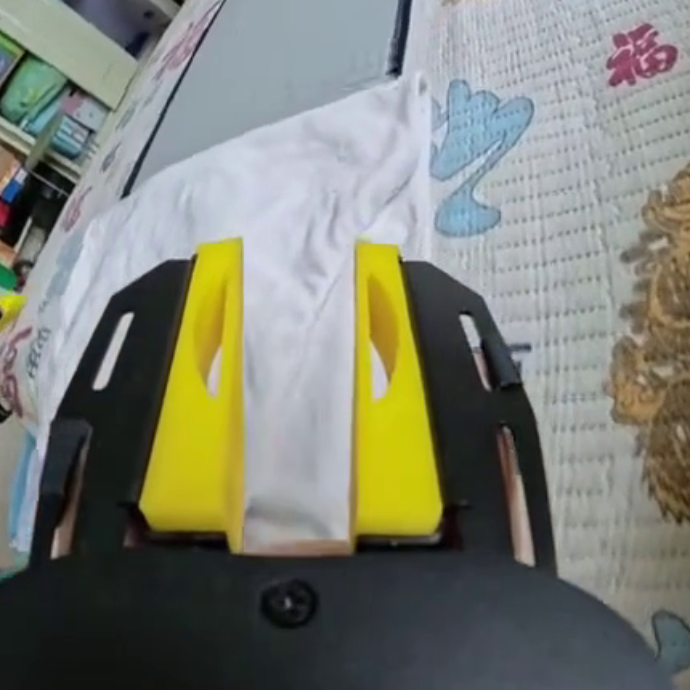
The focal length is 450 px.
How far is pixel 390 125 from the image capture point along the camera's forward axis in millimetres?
679

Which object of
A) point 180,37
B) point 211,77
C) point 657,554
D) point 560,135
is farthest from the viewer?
point 180,37

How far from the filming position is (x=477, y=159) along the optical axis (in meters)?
0.600

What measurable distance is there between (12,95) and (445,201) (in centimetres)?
620.5

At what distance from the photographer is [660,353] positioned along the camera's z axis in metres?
0.408

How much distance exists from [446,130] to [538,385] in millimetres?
415

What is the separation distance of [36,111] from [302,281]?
6.012 m

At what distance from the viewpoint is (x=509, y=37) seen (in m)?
0.623

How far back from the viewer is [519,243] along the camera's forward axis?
53.3cm

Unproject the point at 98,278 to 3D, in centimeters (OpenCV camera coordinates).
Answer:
(-64.5, -16.0, 107.7)

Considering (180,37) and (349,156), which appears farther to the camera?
(180,37)

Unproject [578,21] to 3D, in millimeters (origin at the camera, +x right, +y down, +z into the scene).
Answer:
(384, -479, 548)

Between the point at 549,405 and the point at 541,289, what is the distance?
0.132m

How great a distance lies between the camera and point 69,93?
470.7 centimetres

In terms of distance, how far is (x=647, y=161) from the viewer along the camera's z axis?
0.452m

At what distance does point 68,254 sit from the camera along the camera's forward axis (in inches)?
62.98

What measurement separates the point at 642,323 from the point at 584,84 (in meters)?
0.349

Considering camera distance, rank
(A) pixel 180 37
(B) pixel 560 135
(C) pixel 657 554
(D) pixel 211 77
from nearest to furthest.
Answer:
(C) pixel 657 554 → (B) pixel 560 135 → (D) pixel 211 77 → (A) pixel 180 37

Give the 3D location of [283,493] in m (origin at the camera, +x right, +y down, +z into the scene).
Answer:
(-0.076, 0.194, 0.581)

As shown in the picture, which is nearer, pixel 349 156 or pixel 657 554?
pixel 657 554

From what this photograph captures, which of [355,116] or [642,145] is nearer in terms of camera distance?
[642,145]

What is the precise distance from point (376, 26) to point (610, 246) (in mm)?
671

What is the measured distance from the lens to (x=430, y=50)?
715 millimetres
